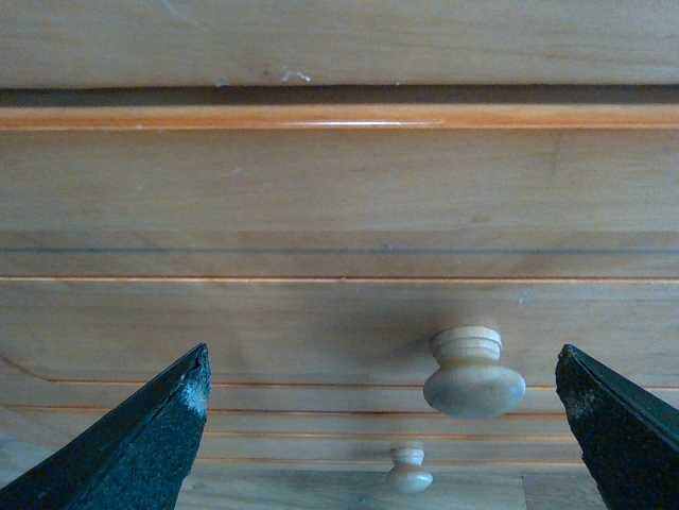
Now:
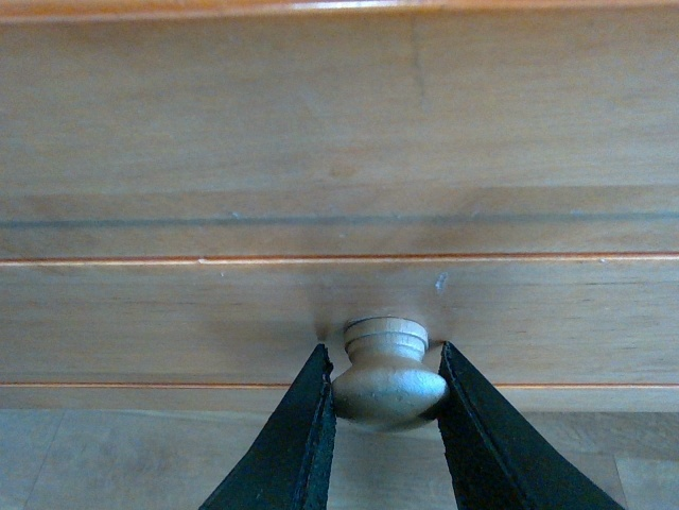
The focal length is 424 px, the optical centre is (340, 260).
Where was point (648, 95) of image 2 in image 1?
out of view
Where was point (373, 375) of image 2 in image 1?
moved
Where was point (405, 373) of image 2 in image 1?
moved
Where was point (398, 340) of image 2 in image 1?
moved
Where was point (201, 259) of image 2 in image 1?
moved
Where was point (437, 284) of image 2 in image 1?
moved
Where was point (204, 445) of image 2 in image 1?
out of view
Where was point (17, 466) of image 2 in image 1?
out of view
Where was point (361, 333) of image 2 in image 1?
moved
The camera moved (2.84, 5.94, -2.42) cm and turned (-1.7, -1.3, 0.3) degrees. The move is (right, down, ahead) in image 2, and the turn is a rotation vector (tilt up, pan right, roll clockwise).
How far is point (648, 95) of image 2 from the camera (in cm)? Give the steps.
Match in image 1: out of view, so can't triangulate
Estimated depth ≈ 5.3 cm
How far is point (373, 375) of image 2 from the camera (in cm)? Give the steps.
Match in image 1: it moved, so can't triangulate
Estimated depth ≈ 7.8 cm
